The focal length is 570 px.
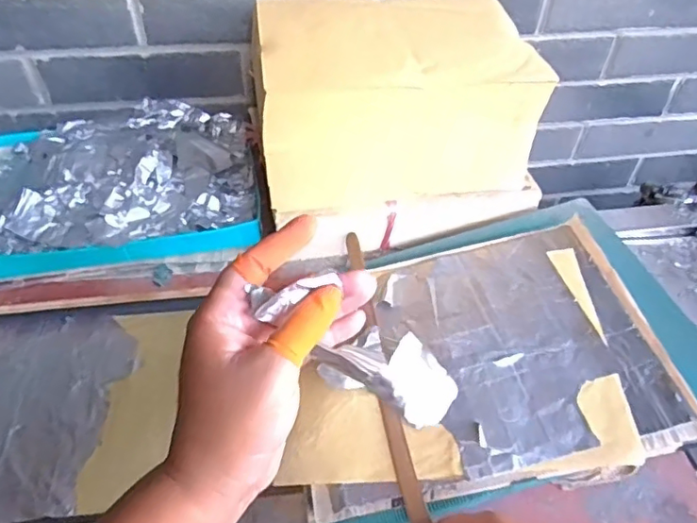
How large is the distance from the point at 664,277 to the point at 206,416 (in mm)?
521

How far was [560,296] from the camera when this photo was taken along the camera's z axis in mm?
460

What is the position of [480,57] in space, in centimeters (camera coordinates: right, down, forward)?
(11.5, -17.8, 49.7)

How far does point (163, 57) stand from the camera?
639mm

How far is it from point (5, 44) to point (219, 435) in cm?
54.9

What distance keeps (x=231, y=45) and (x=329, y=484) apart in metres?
0.484

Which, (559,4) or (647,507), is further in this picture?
(559,4)

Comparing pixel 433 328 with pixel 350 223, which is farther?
pixel 350 223

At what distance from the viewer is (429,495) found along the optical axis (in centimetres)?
37.9

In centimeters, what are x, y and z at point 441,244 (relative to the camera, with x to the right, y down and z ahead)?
(8.9, -1.6, 54.5)

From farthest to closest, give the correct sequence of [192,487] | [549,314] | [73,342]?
[73,342] > [549,314] > [192,487]

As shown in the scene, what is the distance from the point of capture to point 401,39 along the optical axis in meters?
0.517

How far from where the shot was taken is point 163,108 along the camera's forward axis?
673 mm

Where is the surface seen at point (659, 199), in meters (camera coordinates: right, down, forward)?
(0.377, -0.074, 0.690)

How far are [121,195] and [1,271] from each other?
0.127 m

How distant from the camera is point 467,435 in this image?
1.303 ft

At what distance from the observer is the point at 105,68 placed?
0.643 meters

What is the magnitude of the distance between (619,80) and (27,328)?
754 mm

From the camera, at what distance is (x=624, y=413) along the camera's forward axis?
0.390 metres

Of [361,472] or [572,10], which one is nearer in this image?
[361,472]

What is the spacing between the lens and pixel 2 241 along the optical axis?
1.774ft

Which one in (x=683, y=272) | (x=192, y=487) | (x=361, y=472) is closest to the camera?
(x=192, y=487)

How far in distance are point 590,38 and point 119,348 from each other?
2.131 feet
